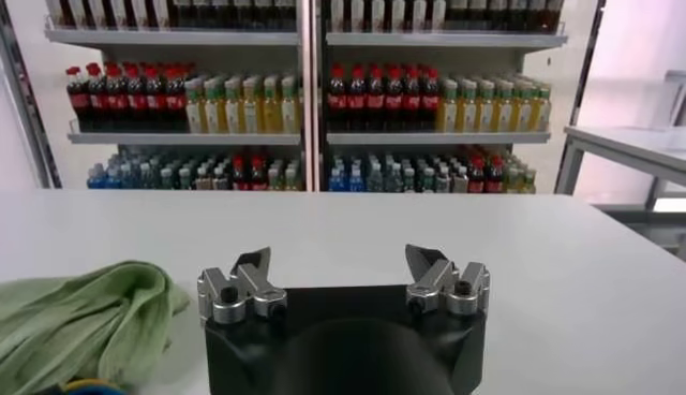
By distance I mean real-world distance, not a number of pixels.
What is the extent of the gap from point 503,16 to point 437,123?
44.0 cm

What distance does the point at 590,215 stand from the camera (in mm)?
540

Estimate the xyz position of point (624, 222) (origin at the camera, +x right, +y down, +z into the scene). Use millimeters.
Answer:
(1689, 127, 2146)

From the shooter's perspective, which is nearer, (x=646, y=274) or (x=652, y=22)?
(x=646, y=274)

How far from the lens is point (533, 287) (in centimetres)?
37.4

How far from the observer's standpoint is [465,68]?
63.16 inches

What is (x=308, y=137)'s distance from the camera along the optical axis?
128.1 cm

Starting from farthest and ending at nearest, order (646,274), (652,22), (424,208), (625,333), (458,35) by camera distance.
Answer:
(652,22) > (458,35) > (424,208) > (646,274) > (625,333)

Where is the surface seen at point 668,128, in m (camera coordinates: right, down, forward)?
(1.056, -0.242, 1.160)

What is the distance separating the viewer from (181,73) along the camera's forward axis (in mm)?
1363

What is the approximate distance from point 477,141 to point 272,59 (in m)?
0.938

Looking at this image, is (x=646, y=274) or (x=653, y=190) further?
(x=653, y=190)

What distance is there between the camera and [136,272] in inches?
11.89

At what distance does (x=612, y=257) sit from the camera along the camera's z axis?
43.0 centimetres

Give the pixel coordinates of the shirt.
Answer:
(80, 327)

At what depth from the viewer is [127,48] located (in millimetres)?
1528

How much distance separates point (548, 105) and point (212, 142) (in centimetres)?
129.4

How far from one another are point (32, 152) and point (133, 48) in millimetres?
1054
